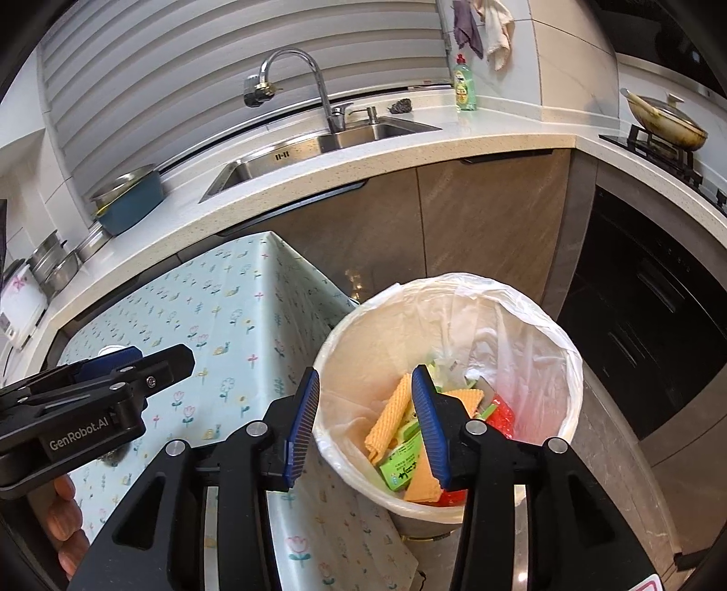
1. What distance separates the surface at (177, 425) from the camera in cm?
21.1 cm
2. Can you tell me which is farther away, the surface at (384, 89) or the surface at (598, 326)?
the surface at (384, 89)
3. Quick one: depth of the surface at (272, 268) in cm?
38.1 cm
